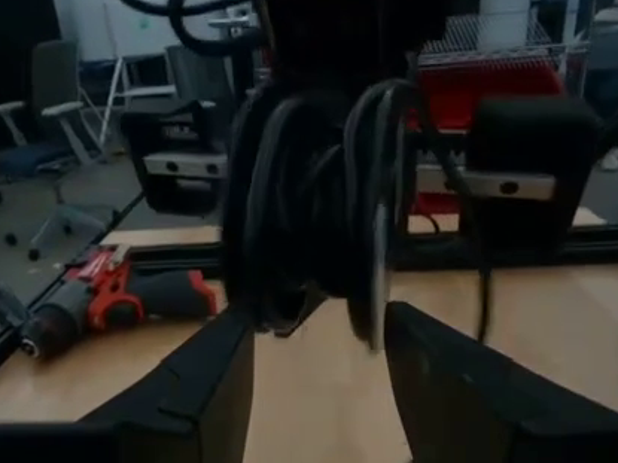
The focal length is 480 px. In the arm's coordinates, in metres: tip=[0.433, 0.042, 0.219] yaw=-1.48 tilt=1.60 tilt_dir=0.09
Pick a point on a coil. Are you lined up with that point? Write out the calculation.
Coil: pixel (313, 192)
Spot straight below the gripper: below the picture
Error right in the picture ≈ 0.001 m
Error up in the picture ≈ 0.024 m
Picture right, in the arm's axes = (cos(yaw), sin(yaw)) = (cos(-1.48), sin(-1.48)) = (0.091, -0.996)
Picture up, in the arm's axes = (-sin(yaw), cos(yaw)) = (0.996, 0.091)
Move = error right × picture right + error up × picture up = 0.001 × (0.091, -0.996) + 0.024 × (0.996, 0.091) = (0.024, 0.001) m
New position = tip + move = (0.433, 0.042) + (0.024, 0.001) = (0.457, 0.043) m
Distance to move = √(0.024² + 0.001²) = 0.024 m
Lined up (within 0.02 m)? 0.024 ≥ 0.02, so no
